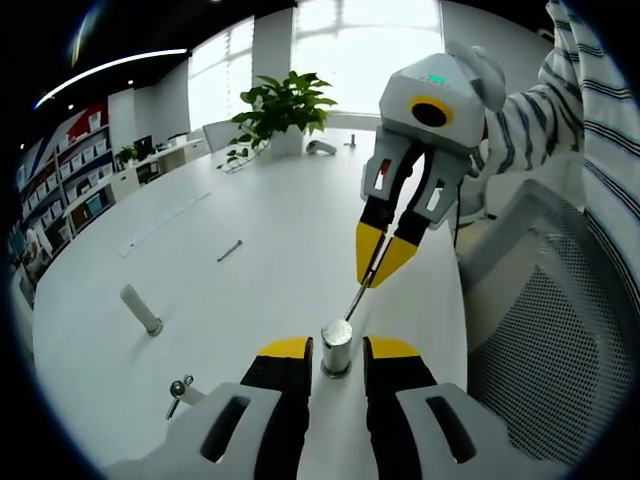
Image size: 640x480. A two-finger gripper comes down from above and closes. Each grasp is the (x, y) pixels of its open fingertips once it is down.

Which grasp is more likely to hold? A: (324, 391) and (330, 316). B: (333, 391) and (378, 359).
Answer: A

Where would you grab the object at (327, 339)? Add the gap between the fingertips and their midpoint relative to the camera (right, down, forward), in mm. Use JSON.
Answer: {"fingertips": [[307, 350], [362, 352]], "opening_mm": 41, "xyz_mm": [1, 79, 141]}

